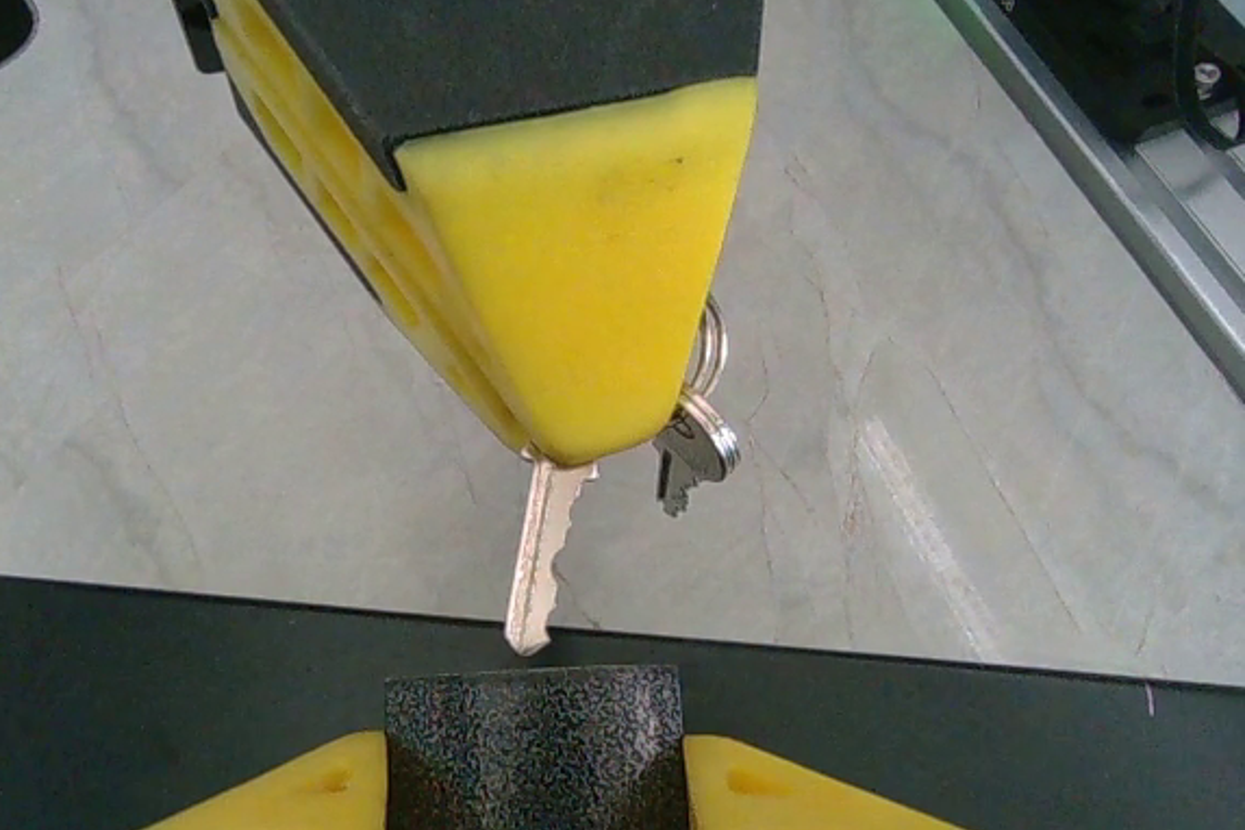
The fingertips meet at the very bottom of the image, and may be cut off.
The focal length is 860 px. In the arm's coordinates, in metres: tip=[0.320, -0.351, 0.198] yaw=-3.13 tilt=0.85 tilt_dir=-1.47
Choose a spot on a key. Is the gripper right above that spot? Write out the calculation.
Key: pixel (557, 485)
Where the gripper would land: (544, 790)
Offset right in the image ≈ 0.002 m
Offset up in the image ≈ 0.032 m
Image right, in the arm's axes = (cos(yaw), sin(yaw)) = (cos(-3.13), sin(-3.13)) = (-1.000, -0.012)
Image up, in the arm's axes = (-sin(yaw), cos(yaw)) = (0.012, -1.000)
Move = offset right * image right + offset up * image up = 0.002 * (-1.000, -0.012) + 0.032 * (0.012, -1.000) = (-0.002, -0.032) m
Target = tip + move = (0.320, -0.351) + (-0.002, -0.032) = (0.318, -0.383) m
Length of the move = sqrt((-0.002)^2 + (-0.032)^2) = 0.032 m
Lined up (within 0.02 m)? 0.032 >= 0.02, so no
